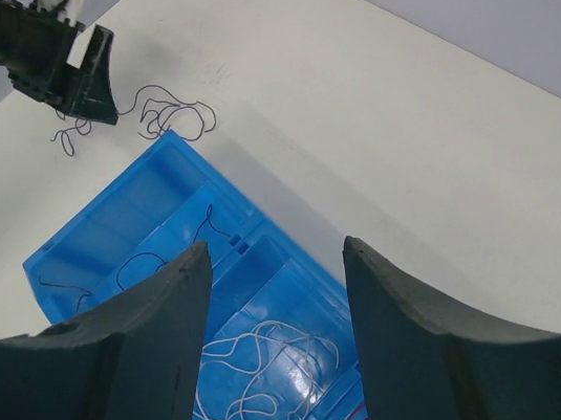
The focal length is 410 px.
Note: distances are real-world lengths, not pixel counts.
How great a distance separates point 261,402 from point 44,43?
0.42 meters

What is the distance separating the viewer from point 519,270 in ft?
1.42

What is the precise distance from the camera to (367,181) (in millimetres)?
497

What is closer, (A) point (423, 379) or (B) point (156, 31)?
(A) point (423, 379)

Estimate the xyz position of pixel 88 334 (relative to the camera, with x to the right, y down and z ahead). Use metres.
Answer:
(-0.033, 0.021, 0.070)

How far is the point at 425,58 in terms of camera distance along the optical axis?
0.55 m

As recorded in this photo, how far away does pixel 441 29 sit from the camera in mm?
544

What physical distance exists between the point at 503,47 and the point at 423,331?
545 mm

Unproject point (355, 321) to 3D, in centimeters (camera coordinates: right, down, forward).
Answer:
(2.4, 3.5, 13.0)

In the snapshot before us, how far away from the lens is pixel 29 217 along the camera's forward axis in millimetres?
560

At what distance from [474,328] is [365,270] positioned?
0.04 m

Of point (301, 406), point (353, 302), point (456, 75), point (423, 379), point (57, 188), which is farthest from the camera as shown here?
point (57, 188)

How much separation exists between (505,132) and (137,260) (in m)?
0.48

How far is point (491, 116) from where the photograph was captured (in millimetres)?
501

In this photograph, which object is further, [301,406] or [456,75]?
[456,75]

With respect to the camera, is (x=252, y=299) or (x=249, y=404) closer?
(x=249, y=404)

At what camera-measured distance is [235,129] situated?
55.6 centimetres

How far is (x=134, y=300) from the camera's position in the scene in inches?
3.62

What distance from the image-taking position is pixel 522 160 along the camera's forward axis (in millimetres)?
474

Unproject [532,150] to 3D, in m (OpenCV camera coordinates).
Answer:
(0.297, -0.071, 0.477)

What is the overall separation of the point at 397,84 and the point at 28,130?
55.0 cm

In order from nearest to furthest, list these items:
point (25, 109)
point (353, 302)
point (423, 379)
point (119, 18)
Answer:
point (423, 379) → point (353, 302) → point (25, 109) → point (119, 18)

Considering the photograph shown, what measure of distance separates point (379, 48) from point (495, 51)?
0.15 meters
